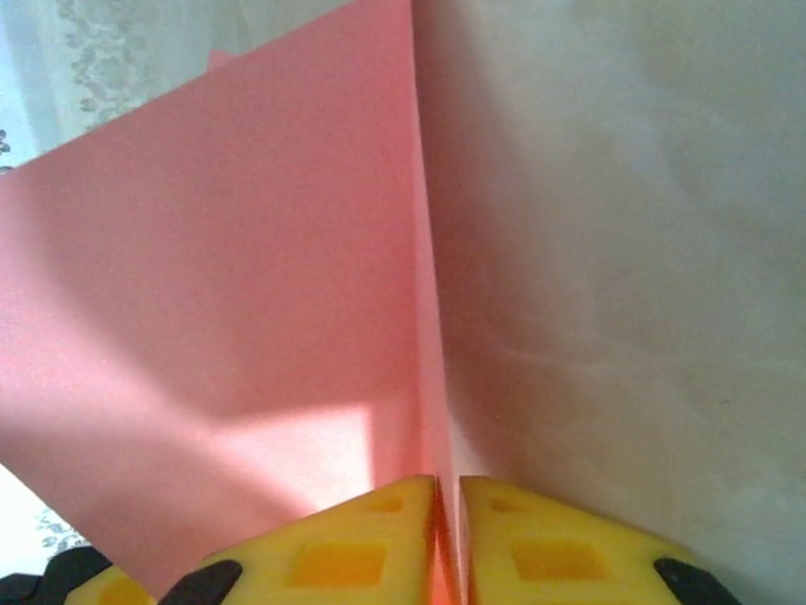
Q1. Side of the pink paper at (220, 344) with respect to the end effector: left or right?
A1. left

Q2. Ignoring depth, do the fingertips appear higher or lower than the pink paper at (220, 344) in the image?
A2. lower

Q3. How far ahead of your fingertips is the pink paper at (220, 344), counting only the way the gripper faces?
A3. 2.2 centimeters

